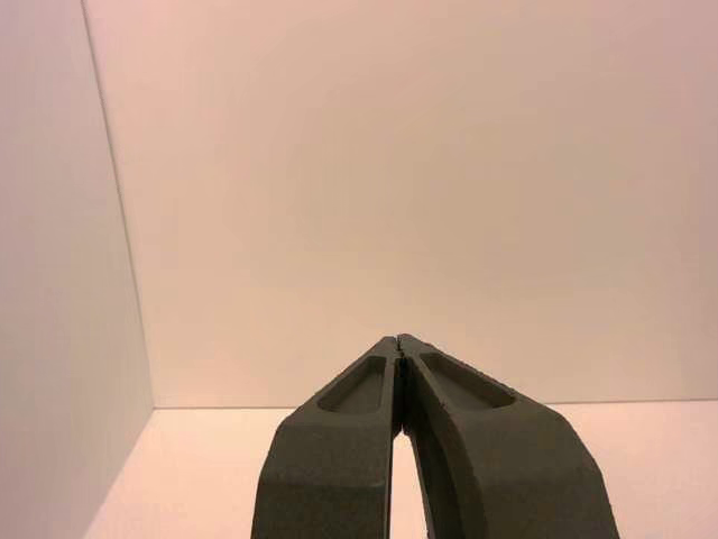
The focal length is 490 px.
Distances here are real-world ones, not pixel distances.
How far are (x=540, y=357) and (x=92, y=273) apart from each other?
1.894 ft

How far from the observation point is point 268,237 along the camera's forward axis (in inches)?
24.05

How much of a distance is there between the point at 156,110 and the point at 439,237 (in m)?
0.366

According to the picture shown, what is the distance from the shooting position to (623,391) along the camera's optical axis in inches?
27.53

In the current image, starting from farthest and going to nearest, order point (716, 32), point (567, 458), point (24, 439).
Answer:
point (716, 32) → point (24, 439) → point (567, 458)

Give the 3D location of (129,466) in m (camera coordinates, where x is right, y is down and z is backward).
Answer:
(-0.285, 0.246, -0.603)

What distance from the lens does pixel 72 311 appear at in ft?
1.641

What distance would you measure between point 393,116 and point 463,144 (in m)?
0.089

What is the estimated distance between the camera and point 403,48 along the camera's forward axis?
21.06 inches

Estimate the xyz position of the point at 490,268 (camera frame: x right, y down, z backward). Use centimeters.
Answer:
(17.0, -0.1, -62.6)

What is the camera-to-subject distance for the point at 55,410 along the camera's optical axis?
47.2cm

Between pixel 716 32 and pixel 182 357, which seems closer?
pixel 716 32

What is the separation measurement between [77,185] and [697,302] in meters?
0.781

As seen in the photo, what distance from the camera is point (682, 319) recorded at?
2.162ft

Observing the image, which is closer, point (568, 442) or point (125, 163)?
point (568, 442)

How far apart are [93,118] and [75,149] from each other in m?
0.056

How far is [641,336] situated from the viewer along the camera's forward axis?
666mm

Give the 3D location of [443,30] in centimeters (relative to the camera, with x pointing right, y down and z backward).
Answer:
(9.2, -26.0, -52.8)

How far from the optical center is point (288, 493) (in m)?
0.069

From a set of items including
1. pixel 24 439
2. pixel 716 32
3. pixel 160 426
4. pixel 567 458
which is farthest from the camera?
pixel 160 426

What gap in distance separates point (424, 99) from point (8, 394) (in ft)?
1.634

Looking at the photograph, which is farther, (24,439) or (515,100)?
(515,100)

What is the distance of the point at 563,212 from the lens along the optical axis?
1.972ft
